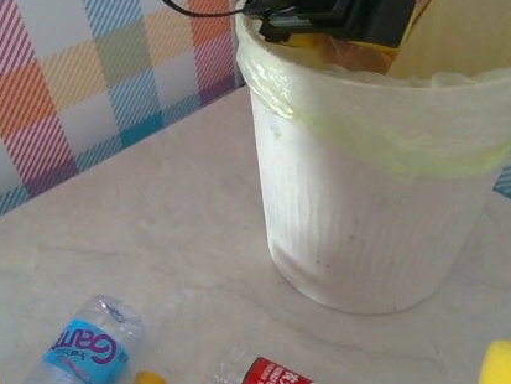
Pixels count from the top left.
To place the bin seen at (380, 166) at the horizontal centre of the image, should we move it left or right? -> Left
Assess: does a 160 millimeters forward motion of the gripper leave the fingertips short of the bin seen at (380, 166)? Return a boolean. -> True
